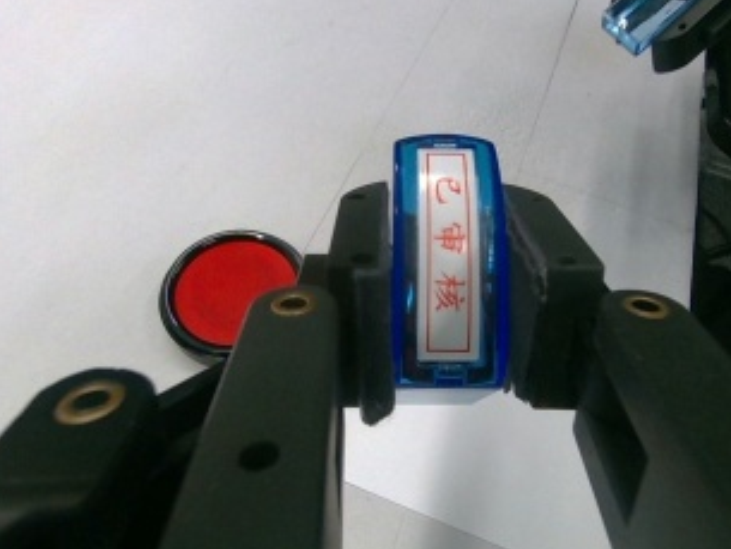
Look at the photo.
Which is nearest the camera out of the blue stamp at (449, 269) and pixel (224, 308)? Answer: the blue stamp at (449, 269)
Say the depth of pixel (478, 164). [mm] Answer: 105mm
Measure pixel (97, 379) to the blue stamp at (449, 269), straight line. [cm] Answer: 6.1cm
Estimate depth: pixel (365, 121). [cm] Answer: 32.6cm
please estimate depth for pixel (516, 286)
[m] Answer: 0.095m
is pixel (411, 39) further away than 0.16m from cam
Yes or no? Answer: yes
